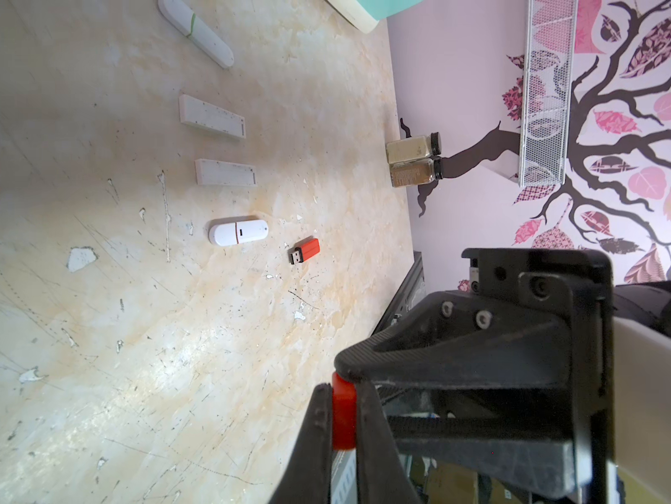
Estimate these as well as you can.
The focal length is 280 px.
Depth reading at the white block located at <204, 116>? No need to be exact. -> 215 mm
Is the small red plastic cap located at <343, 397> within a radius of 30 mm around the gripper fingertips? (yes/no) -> Yes
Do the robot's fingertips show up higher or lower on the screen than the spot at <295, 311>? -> Lower
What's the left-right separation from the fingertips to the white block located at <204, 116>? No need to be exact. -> Left 103 mm
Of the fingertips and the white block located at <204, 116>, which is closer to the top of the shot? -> The white block located at <204, 116>
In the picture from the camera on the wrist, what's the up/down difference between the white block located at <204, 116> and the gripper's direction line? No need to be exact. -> Up 71 mm
